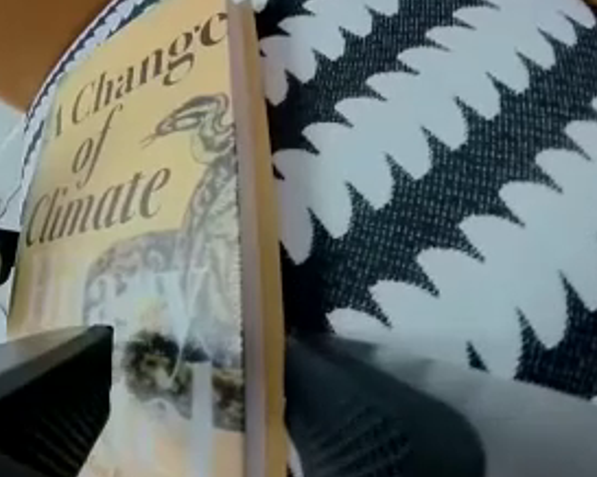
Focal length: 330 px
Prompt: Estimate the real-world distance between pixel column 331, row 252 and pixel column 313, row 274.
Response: Approximately 0.9 cm.

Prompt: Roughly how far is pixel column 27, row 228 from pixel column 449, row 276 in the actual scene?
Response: Approximately 20.5 cm.

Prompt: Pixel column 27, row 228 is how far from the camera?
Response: Approximately 15.0 cm.

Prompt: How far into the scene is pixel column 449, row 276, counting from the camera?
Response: Approximately 10.4 cm.

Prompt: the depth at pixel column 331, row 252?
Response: Approximately 11.7 cm.

